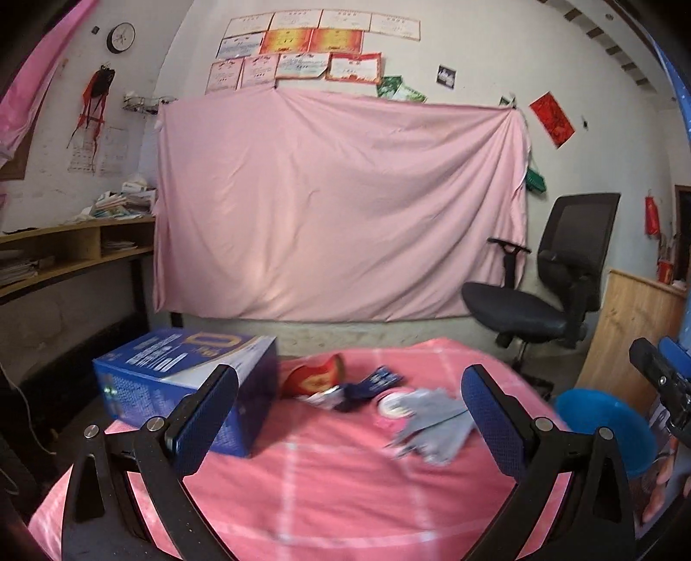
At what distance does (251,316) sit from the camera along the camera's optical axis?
1232mm

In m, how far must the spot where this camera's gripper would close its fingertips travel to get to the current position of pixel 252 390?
0.14

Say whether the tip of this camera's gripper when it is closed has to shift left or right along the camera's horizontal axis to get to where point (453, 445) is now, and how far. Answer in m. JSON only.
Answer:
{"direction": "right", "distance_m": 0.090}

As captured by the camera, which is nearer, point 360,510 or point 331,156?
point 360,510

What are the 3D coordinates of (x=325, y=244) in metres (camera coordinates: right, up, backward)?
(-0.093, 0.209, -1.162)

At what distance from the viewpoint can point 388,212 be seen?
3.753 feet

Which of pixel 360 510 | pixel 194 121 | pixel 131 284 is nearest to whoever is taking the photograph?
pixel 360 510

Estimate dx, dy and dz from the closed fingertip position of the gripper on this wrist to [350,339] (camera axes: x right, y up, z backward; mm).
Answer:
(18, -211, -1194)

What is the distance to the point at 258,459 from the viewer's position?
194 millimetres

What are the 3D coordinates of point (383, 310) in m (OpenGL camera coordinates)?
(0.174, -0.092, -1.244)

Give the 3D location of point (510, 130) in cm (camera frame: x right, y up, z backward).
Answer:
(86.0, 84.6, -100.1)

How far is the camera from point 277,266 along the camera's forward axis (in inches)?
46.01

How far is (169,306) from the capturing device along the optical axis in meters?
1.10

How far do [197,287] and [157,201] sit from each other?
478 millimetres

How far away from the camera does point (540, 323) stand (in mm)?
627

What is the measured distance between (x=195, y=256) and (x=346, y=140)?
882mm

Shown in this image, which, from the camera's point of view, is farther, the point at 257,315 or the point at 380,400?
the point at 257,315

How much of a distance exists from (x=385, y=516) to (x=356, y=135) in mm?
1261

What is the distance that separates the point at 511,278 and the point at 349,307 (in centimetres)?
77.8

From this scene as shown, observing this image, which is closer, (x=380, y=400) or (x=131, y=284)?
(x=380, y=400)

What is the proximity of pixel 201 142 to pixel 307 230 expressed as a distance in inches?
27.94

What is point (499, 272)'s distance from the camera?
117.8cm

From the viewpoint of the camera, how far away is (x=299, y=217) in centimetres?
113.2

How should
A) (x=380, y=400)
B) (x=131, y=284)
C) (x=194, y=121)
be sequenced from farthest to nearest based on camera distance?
1. (x=131, y=284)
2. (x=194, y=121)
3. (x=380, y=400)

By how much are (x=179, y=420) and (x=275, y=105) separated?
1.34m

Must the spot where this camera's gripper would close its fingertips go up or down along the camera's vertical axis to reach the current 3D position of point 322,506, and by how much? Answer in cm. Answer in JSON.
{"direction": "down", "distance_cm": 13.2}

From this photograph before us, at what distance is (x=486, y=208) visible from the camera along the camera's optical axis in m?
1.12
